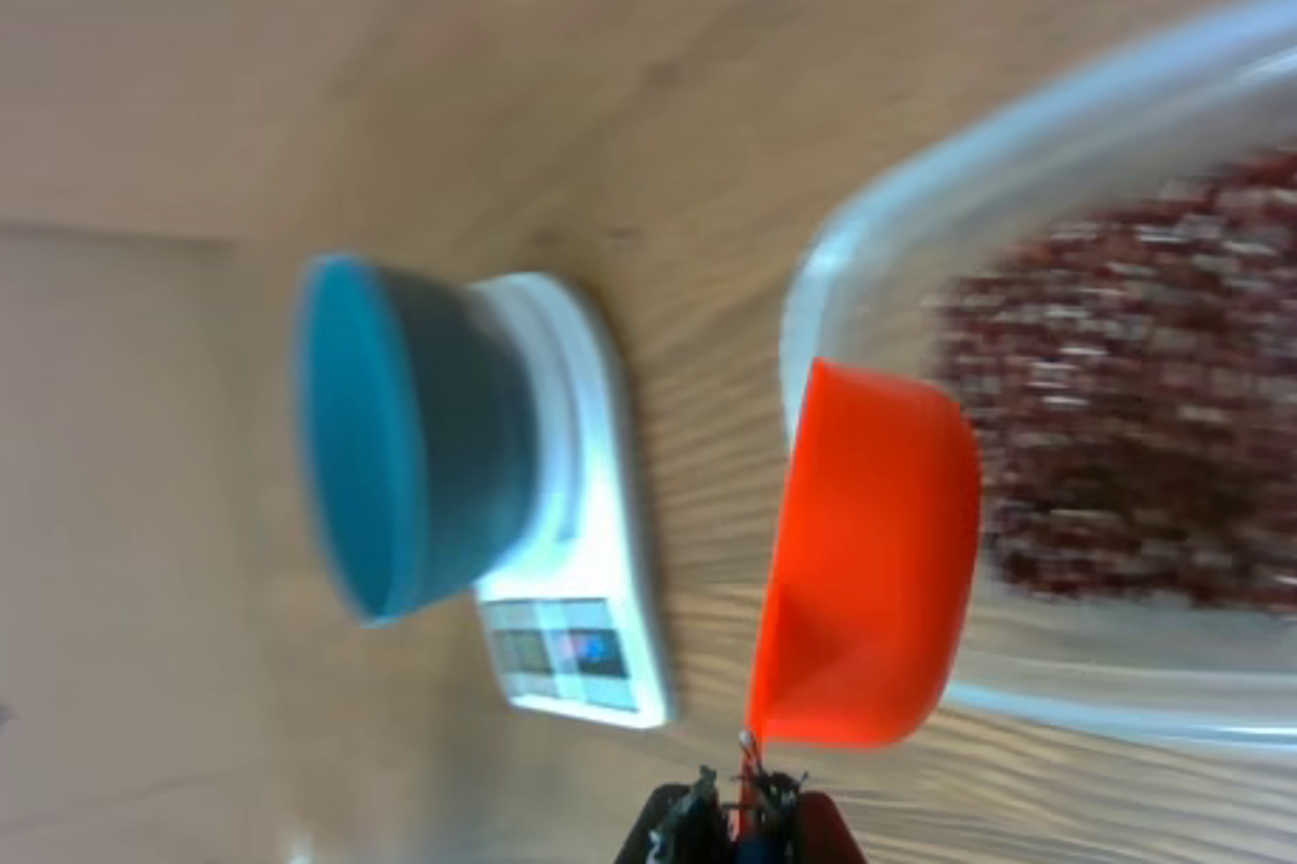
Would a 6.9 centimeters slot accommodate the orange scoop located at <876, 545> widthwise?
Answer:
yes
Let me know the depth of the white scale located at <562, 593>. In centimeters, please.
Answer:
about 44.3 centimeters
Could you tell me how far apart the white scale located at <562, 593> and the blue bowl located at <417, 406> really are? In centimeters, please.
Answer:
about 12.6 centimeters
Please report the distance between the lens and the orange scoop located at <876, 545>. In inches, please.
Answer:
about 5.0 inches
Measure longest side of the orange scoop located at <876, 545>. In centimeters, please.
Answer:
about 5.5 centimeters
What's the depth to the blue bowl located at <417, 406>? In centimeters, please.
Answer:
about 35.2 centimeters
